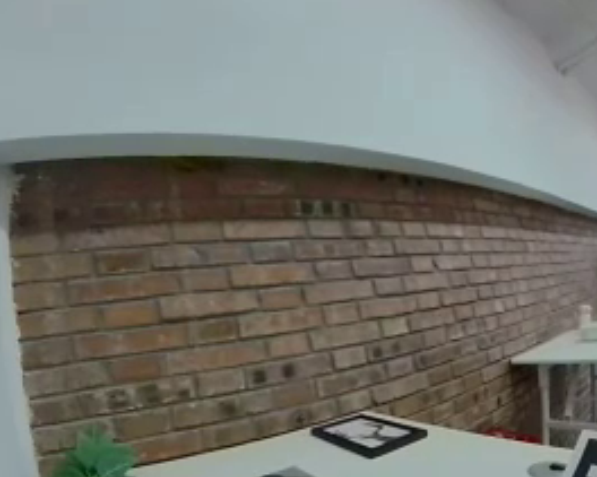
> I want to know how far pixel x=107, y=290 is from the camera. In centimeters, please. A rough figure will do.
It's 62 cm away.
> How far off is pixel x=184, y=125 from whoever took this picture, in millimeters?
660 mm, roughly.
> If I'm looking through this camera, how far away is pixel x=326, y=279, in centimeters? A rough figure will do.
Around 92 cm.
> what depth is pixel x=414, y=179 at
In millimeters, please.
Its depth is about 1252 mm.
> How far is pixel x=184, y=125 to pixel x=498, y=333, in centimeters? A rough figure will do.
Estimated: 133 cm.
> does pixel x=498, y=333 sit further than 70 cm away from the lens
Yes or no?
Yes.
